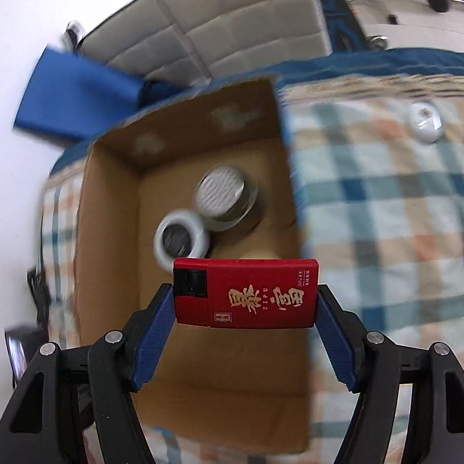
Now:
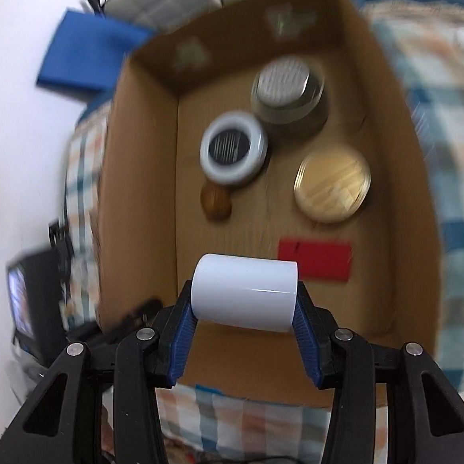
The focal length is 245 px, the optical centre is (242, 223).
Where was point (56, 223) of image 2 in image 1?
[33, 270]
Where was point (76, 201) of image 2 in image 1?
[52, 253]
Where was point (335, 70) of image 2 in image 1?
[277, 164]
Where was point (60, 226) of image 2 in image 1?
[38, 272]
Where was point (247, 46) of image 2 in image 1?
[198, 138]
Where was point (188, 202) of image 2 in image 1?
[147, 278]
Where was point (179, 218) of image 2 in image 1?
[140, 291]
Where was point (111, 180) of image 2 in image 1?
[82, 267]
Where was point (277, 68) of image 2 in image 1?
[216, 177]
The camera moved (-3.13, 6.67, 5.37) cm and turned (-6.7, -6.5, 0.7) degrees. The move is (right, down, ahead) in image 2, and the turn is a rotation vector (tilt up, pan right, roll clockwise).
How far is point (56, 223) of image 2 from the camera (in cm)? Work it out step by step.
Match in image 1: (33, 270)
Lens distortion: too large to triangulate
Depth: about 43.7 cm
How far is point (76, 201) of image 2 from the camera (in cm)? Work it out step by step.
Match in image 1: (52, 253)
Lens distortion: too large to triangulate
Depth: about 43.6 cm
